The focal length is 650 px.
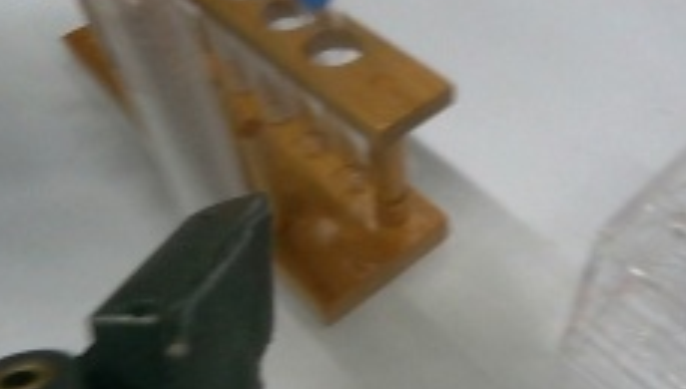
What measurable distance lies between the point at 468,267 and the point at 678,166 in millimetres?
98

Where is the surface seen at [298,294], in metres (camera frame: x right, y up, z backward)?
(-0.018, -0.041, -0.272)

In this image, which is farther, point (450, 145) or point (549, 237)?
point (450, 145)

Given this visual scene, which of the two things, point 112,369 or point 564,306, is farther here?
point 564,306

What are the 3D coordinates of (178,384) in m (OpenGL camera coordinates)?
(-0.016, -0.019, -0.067)

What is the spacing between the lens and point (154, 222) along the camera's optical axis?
306 millimetres

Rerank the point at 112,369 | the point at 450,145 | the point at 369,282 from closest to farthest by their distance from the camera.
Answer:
the point at 112,369 → the point at 369,282 → the point at 450,145

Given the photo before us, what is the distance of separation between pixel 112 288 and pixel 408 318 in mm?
125

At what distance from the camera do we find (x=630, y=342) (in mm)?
231

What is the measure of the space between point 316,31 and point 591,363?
0.531ft

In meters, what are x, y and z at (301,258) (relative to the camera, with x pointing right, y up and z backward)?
(-0.016, -0.026, -0.266)

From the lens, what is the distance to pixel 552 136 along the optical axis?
32.1 centimetres

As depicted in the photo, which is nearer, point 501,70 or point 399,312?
point 399,312

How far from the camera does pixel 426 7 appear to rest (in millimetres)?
405

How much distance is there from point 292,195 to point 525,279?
10.7 centimetres

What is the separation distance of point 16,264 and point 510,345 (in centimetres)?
21.2

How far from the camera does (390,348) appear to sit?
0.824 feet

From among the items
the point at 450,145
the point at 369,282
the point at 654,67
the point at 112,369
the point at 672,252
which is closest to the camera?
the point at 112,369

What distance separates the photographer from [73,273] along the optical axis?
0.290m

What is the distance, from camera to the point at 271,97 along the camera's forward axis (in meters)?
0.310

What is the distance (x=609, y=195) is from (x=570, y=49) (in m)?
0.114

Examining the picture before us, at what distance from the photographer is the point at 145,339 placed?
0.219 feet

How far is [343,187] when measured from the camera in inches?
11.38
